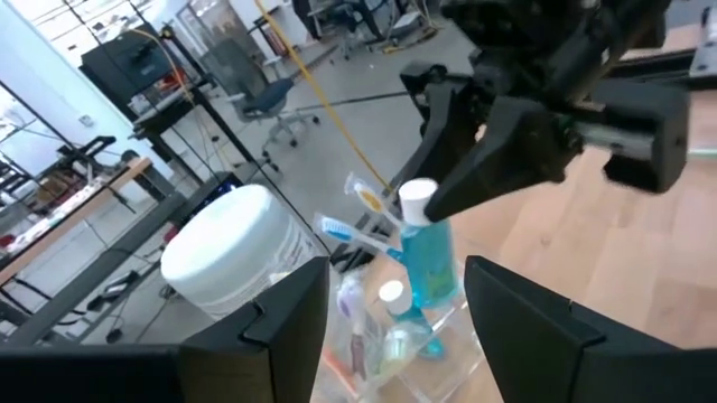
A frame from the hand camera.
From the end effector fingertips to the white cap seen at 417,190 it is 0.11 m.
